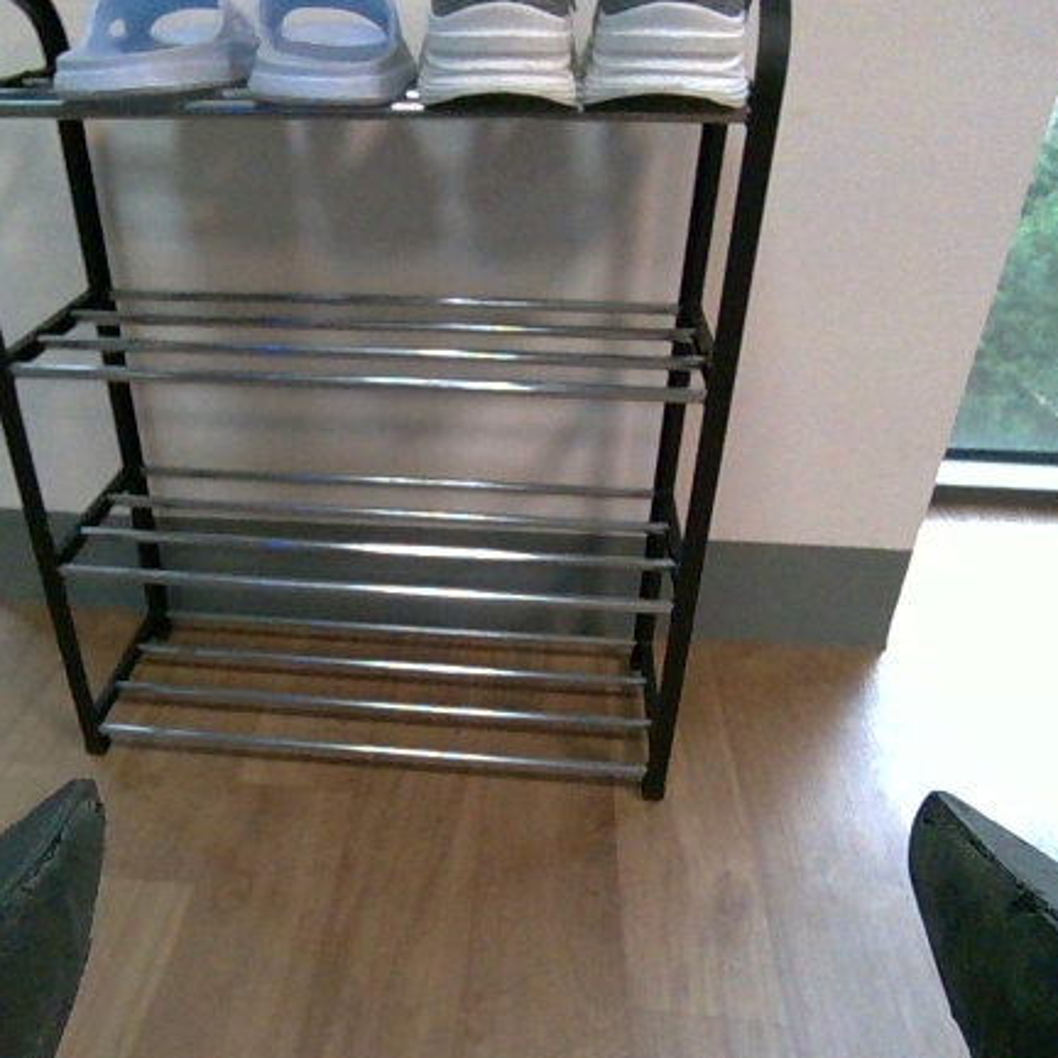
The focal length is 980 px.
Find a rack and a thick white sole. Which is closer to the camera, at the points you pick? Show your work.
Rack: pixel (464, 623), depth ~ 99.3 cm
Thick white sole: pixel (495, 47), depth ~ 51.1 cm
Compare the depths: 51.1 < 99.3
Answer: thick white sole
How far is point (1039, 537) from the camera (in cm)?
118.2
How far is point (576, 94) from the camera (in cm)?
53.2
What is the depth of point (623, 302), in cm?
81.1
